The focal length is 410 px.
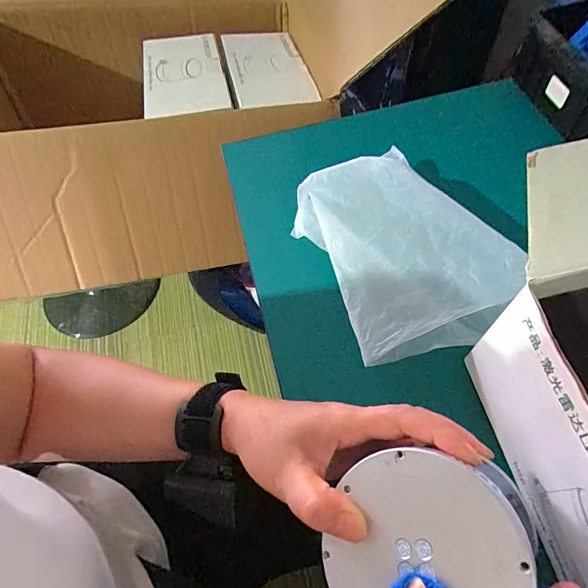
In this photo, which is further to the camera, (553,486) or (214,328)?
(214,328)

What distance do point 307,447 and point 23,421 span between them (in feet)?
0.713

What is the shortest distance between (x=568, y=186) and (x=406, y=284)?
14.1 centimetres

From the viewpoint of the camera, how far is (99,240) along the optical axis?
21.26 inches

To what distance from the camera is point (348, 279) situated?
0.358m

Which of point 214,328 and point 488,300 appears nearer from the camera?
point 488,300

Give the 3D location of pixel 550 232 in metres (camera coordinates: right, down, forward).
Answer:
(0.146, -0.035, 0.229)

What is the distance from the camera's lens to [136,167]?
0.525 m

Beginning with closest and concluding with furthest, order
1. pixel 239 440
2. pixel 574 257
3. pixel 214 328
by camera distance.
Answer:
1. pixel 574 257
2. pixel 239 440
3. pixel 214 328

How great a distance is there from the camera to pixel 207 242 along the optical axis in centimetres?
57.6

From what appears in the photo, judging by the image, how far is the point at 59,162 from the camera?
502mm

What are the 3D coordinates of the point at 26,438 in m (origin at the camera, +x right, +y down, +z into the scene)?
(-0.199, 0.108, 0.307)

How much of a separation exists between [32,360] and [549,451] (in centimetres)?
37.4

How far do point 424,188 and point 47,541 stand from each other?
36.2 centimetres

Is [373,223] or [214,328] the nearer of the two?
[373,223]

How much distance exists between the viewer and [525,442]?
0.872 feet

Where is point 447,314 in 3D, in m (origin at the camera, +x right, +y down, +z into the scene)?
(0.126, 0.017, 0.330)

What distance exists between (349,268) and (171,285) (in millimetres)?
970

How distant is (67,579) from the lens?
0.668 ft

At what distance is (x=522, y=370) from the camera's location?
9.73 inches

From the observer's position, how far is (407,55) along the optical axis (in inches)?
28.30

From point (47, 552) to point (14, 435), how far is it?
5.42 inches

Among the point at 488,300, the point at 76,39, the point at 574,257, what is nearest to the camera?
the point at 574,257
